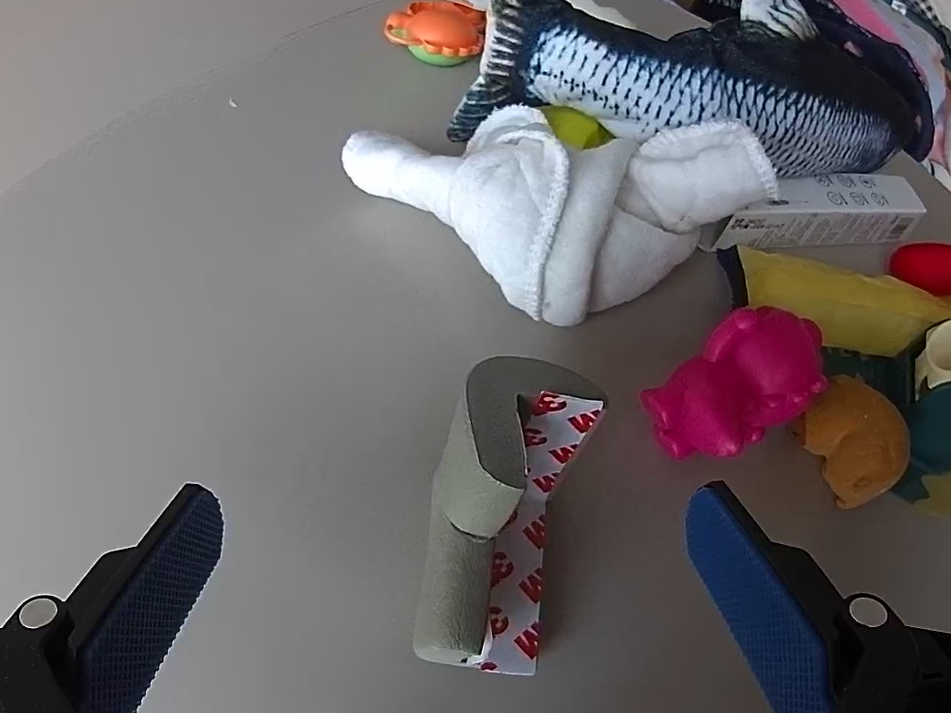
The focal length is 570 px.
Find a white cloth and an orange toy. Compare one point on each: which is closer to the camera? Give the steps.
White cloth: pixel (575, 233), depth ≈ 16.4 cm
Orange toy: pixel (442, 33), depth ≈ 26.6 cm
Compare the depths: 16.4 < 26.6
Closer to the camera: white cloth
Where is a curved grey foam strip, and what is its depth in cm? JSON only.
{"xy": [483, 466], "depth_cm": 10.8}
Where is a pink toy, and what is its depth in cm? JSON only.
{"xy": [755, 375], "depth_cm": 15.5}
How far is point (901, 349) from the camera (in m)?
0.19
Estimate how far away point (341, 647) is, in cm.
14.1
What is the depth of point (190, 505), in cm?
9.3
